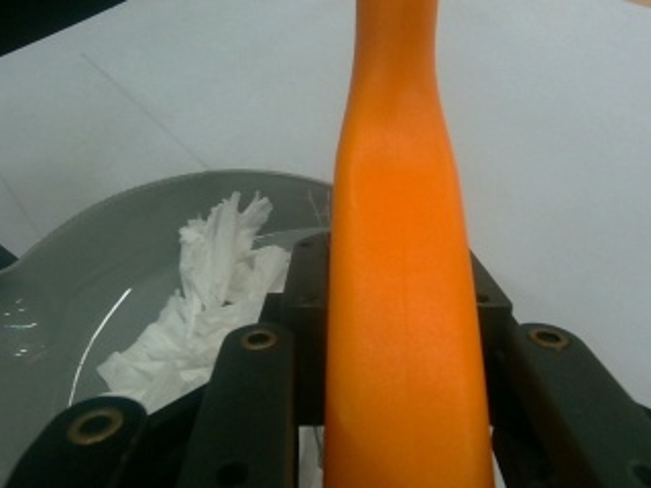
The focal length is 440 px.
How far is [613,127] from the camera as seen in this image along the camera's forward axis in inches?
9.30

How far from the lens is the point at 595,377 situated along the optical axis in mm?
62

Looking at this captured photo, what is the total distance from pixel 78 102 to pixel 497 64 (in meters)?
0.279

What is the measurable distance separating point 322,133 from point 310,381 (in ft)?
0.657

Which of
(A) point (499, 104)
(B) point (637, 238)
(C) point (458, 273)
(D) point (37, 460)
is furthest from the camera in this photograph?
(A) point (499, 104)

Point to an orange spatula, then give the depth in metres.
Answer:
(399, 306), 0.072 metres

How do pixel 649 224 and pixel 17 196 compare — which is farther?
pixel 17 196

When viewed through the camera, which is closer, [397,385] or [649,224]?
[397,385]

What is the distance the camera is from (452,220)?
80mm

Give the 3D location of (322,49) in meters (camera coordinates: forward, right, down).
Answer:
(0.307, -0.002, -0.135)

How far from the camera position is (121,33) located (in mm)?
349

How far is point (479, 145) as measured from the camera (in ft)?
0.786

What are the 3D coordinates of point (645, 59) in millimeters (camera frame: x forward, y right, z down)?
(265, 197, -113)

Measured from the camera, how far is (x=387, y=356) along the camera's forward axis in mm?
69

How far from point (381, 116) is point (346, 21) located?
0.273 meters

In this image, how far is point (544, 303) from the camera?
183 millimetres

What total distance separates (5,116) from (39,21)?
4.80 inches

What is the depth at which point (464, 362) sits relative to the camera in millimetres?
68
